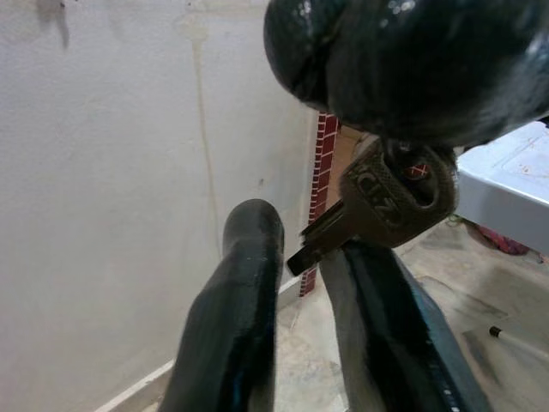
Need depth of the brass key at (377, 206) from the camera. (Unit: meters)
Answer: About 0.073 m from the camera.
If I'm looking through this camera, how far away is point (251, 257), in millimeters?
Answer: Its depth is about 70 mm.
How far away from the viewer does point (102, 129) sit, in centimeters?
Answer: It's about 49.8 cm away.
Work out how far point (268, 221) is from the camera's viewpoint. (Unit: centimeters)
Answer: Roughly 8.7 cm from the viewpoint.
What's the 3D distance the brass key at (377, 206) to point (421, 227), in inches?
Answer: About 0.4 in apart.
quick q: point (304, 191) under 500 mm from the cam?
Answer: No.
